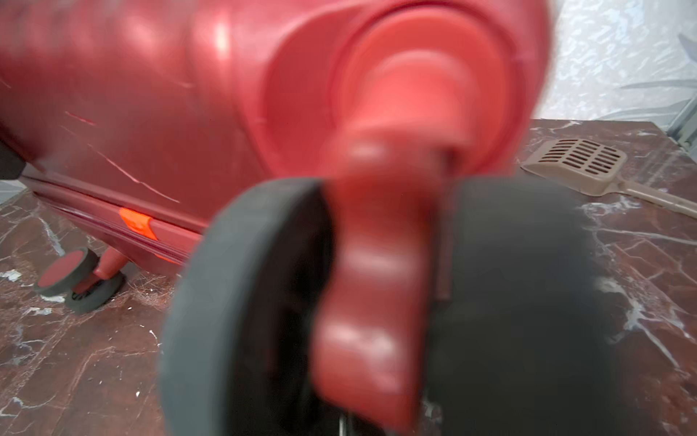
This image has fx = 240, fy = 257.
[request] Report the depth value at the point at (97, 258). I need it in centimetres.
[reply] 29.0 centimetres
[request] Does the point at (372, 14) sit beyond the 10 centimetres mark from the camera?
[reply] no
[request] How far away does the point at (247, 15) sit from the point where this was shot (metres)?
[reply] 0.066 metres
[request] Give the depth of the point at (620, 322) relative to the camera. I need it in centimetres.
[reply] 21.8 centimetres
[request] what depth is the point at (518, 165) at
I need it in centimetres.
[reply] 37.2 centimetres
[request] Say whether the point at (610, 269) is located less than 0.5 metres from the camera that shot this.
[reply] yes
